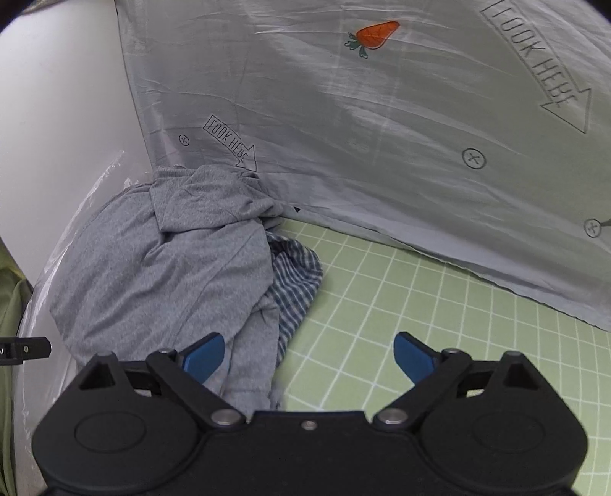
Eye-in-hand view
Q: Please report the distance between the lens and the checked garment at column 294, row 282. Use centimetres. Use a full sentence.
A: Looking through the camera, the checked garment at column 294, row 282 is about 34.2 centimetres away.
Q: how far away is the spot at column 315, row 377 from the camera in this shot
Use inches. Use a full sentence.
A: Along the camera's viewing axis, the spot at column 315, row 377 is 10.8 inches out.
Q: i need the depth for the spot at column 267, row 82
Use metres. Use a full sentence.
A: From where the picture was taken, the spot at column 267, row 82 is about 0.351 metres away.
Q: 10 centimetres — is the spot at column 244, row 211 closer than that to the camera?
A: No
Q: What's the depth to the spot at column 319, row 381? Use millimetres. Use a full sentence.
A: The distance from the camera to the spot at column 319, row 381 is 271 millimetres.
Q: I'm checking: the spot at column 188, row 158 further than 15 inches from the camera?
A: Yes
